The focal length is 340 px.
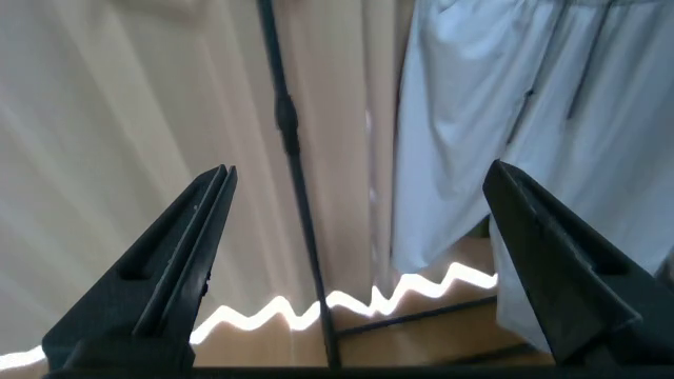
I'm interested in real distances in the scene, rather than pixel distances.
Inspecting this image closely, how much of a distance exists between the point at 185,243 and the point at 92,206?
86.6 cm

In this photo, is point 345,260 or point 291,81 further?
point 345,260

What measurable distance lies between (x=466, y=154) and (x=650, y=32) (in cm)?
32.5

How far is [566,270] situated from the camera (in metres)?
0.109

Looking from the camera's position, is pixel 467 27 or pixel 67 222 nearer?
pixel 467 27

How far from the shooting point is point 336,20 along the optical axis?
60.3cm

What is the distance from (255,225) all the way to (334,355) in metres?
0.460

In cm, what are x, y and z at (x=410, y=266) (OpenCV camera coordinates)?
(22.4, 21.8, 99.0)

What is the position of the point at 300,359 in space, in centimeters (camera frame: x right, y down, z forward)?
(-9.8, 53.2, 108.7)

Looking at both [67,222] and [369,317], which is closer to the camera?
[67,222]

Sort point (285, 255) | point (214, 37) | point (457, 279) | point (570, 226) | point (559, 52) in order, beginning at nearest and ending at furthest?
point (570, 226) → point (559, 52) → point (214, 37) → point (285, 255) → point (457, 279)

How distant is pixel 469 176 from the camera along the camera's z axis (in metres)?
0.758

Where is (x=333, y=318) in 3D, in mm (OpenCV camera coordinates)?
(5, 427, 1154)

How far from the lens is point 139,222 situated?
0.883 m

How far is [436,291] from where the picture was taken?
3.902 ft

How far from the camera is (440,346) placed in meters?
1.053

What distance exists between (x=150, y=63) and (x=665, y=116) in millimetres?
815

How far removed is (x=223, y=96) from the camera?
0.711 meters

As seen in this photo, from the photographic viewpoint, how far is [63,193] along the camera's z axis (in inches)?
30.55

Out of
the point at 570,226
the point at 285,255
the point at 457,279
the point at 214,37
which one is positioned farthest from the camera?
the point at 457,279

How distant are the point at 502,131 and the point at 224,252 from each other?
751 mm

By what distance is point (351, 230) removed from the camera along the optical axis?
97.1 cm

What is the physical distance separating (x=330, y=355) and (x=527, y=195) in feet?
3.438
